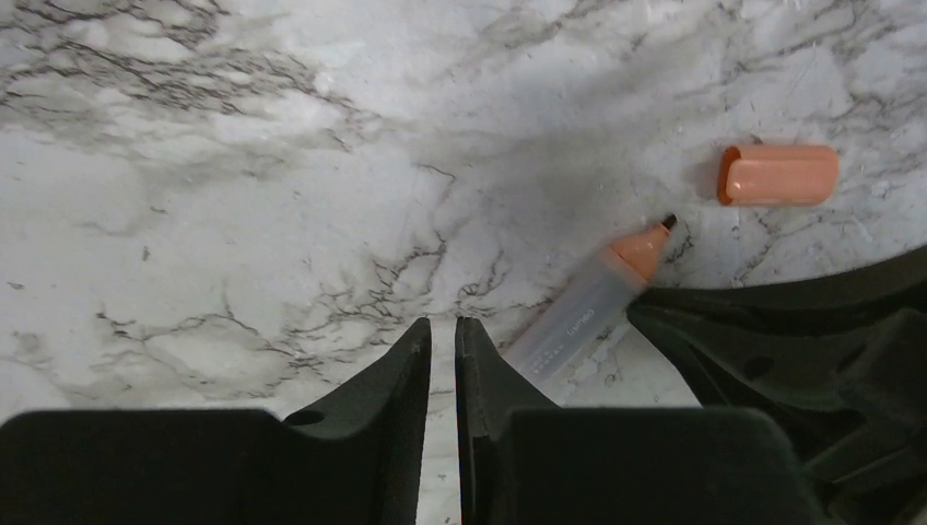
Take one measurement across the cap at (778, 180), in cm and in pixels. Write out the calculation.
Actual size ≈ 2.3 cm
Edge pixels: (778, 144), (778, 206)
Apparent size = 206 - 144 = 62 px
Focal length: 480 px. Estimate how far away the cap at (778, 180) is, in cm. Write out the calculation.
Distance from the camera = focal length * actual size / apparent size = 480 * 2.3 / 62 = 17.8 cm
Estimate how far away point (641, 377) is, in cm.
21.7
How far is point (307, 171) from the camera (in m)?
0.181
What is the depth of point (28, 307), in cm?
19.4
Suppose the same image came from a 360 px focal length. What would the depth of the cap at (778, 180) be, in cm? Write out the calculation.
Distance from the camera = focal length * actual size / apparent size = 360 * 2.3 / 62 = 13.4 cm
